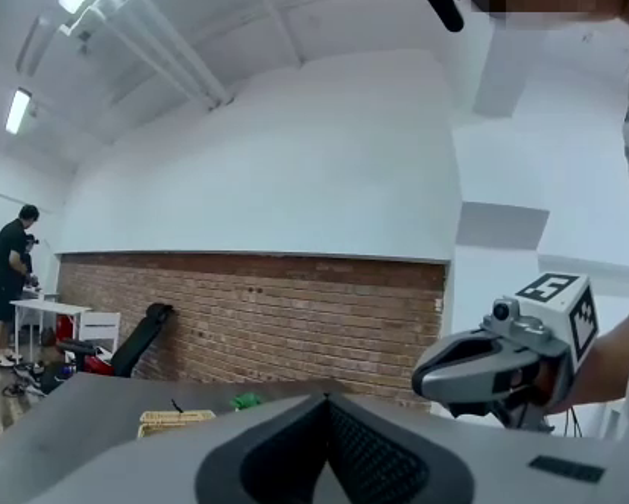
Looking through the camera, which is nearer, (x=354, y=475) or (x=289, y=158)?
(x=354, y=475)

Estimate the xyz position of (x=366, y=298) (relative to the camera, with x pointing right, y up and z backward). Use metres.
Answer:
(0.292, -0.256, -1.231)

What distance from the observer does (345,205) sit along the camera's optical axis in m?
1.26

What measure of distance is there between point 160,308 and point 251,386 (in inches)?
45.34

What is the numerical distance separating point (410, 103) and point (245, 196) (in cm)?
123.6

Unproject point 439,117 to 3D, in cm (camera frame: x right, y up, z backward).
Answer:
(75.3, 84.6, -121.8)

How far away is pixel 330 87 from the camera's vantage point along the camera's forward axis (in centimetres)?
154.3

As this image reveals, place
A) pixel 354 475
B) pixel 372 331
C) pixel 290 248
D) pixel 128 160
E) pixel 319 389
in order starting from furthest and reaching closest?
pixel 128 160 → pixel 290 248 → pixel 372 331 → pixel 319 389 → pixel 354 475

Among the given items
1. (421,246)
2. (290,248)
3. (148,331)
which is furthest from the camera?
(148,331)

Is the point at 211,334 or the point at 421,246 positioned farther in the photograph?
the point at 211,334

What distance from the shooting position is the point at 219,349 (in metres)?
1.45

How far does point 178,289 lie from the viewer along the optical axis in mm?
1703

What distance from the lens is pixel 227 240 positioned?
4.779 ft

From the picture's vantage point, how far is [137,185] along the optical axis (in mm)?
2064

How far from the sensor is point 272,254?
4.525 ft

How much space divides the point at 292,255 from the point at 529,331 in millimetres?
1256

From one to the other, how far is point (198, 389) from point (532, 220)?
1618 millimetres

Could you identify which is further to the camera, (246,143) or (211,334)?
(246,143)

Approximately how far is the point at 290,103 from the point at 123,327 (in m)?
2.57

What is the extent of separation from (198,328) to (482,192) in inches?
75.73

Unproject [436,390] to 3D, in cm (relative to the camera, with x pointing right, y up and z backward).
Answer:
(9.6, -10.7, -14.6)

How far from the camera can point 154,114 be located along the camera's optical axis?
2333 mm

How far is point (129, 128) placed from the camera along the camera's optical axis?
250.8cm
